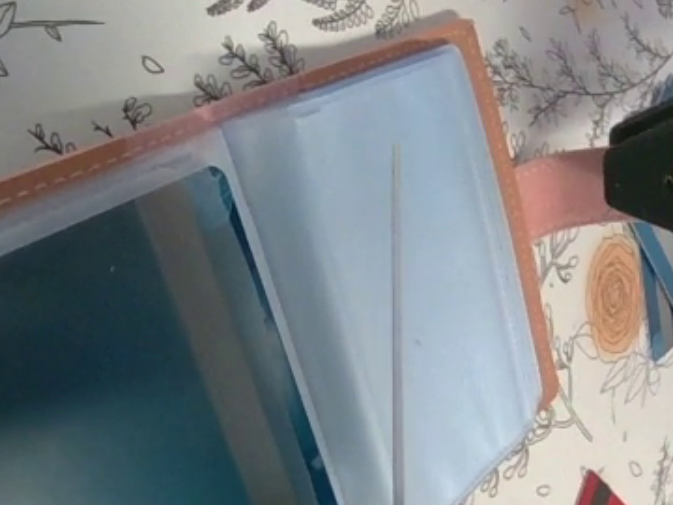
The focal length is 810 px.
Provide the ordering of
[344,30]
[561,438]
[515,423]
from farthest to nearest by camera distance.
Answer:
[561,438] → [515,423] → [344,30]

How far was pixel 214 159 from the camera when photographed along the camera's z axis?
0.448ft

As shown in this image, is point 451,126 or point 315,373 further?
point 451,126

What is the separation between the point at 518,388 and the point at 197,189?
10.4 centimetres

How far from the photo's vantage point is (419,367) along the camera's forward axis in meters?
0.172

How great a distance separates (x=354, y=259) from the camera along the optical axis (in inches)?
6.24

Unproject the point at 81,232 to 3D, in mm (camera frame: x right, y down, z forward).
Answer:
(-37, -3, 119)

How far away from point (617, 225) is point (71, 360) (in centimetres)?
18.9

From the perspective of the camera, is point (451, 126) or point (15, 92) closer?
point (15, 92)

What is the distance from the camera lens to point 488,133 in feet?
0.641

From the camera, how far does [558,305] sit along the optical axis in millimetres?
231

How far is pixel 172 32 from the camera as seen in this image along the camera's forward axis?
144 mm

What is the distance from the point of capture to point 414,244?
171 mm

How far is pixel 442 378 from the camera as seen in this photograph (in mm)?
177

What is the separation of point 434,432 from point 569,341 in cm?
7.8

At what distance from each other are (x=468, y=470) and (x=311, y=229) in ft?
0.235

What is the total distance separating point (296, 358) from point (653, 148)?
10.1 cm

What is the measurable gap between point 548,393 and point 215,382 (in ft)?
0.376

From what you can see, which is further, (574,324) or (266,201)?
(574,324)

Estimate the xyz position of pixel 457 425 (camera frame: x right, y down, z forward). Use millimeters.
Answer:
(27, 39, 180)

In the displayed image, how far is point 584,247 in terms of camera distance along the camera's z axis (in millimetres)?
241

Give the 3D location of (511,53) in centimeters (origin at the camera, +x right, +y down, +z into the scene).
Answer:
(4.7, -5.3, 21.4)

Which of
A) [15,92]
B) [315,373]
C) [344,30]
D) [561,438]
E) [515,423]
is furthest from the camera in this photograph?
[561,438]
